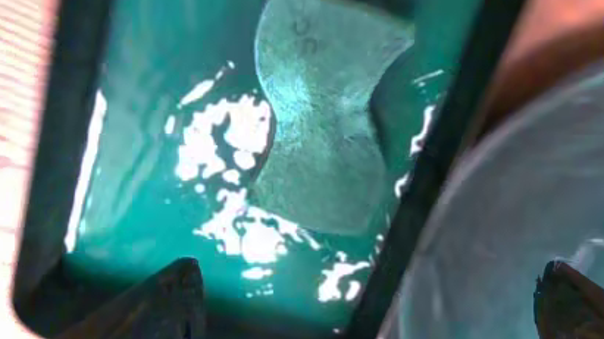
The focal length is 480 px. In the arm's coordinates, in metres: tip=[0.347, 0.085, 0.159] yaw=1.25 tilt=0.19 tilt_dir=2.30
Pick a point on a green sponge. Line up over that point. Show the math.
Green sponge: at (329, 41)
Going straight down, the gripper lands at: (341, 101)
Offset right in the picture ≈ -0.005 m
Offset up in the picture ≈ 0.029 m
Picture right, in the arm's axes = (cos(yaw), sin(yaw)) = (cos(1.25), sin(1.25)) = (0.315, 0.949)
Picture up, in the arm's axes = (-sin(yaw), cos(yaw)) = (-0.949, 0.315)
Move = offset right × picture right + offset up × picture up = -0.005 × (0.315, 0.949) + 0.029 × (-0.949, 0.315) = (-0.029, 0.004) m
New position = tip + move = (0.347, 0.085) + (-0.029, 0.004) = (0.318, 0.089) m
Distance to move = √((-0.029)² + 0.004²) = 0.029 m
Lined up to begin with (within 0.02 m)? 0.029 ≥ 0.02, so no
